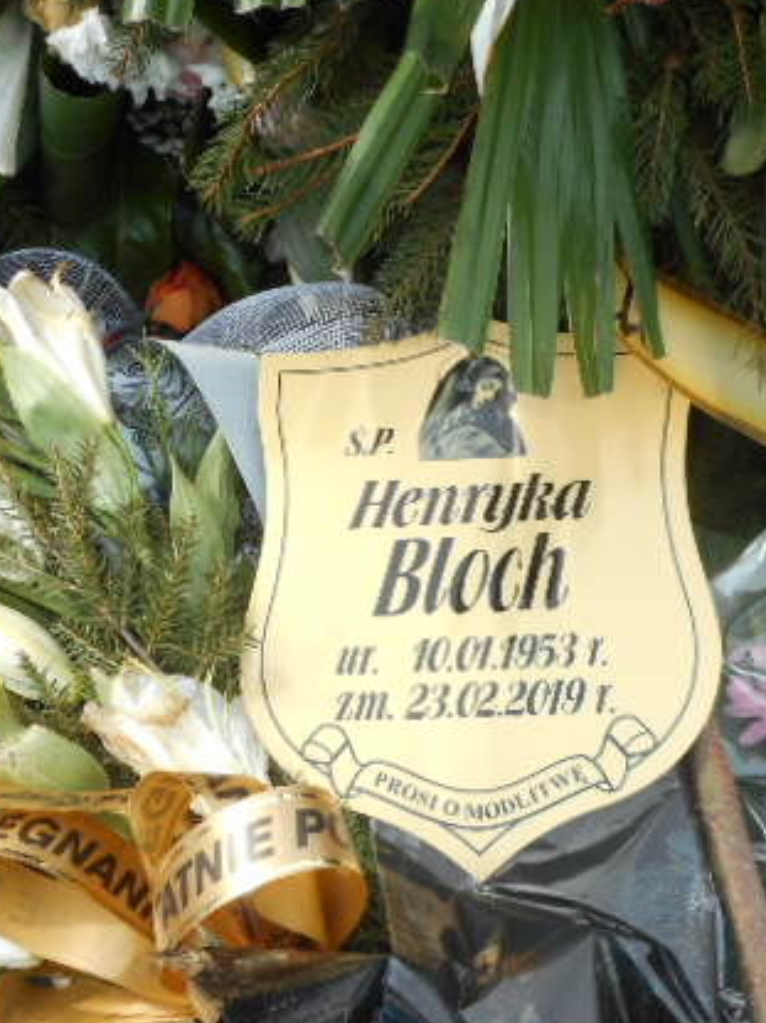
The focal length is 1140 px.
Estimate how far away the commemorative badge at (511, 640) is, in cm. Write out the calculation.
Edge pixels: (490, 341), (487, 876)
Actual size ≈ 23.5 cm
Size in pixels = √((490 - 487)² + (876 - 341)²) = 535 px
Depth = focal length · actual size / size in pixels = 1140 · 23.5 / 535 = 50.1 cm
